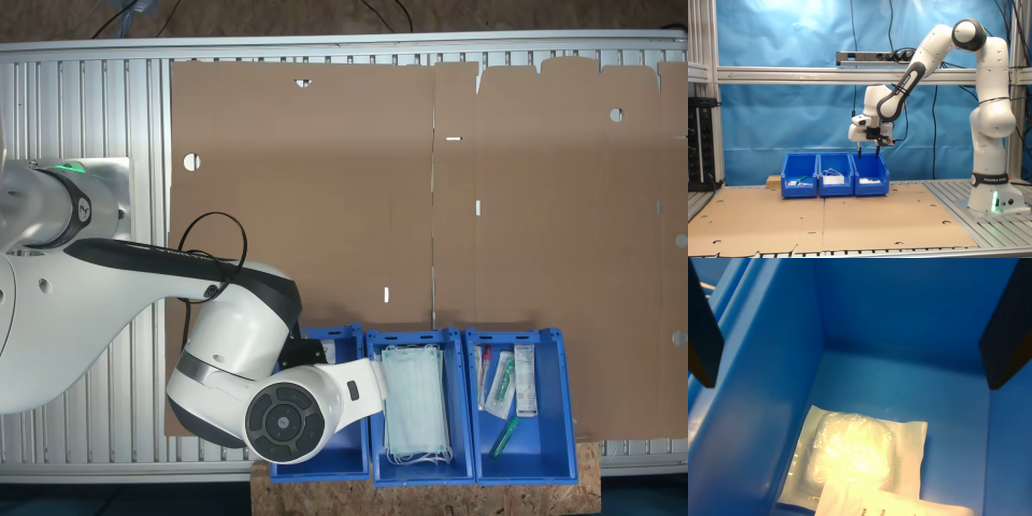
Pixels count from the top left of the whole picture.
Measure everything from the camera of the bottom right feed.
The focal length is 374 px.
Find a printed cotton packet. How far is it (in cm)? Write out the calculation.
Position in the image: (893, 515)
Opposite edges: (819, 505), (958, 505)
Size in pixels = 958 - 819 = 139 px
Actual size ~ 8.8 cm
Distance = focal length * actual size / size in pixels = 374 * 8.8 / 139 = 23.7 cm
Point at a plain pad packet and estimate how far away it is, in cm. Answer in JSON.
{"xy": [853, 454], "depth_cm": 24.2}
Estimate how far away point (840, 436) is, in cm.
25.0
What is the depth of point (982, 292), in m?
0.240
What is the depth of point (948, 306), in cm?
25.6
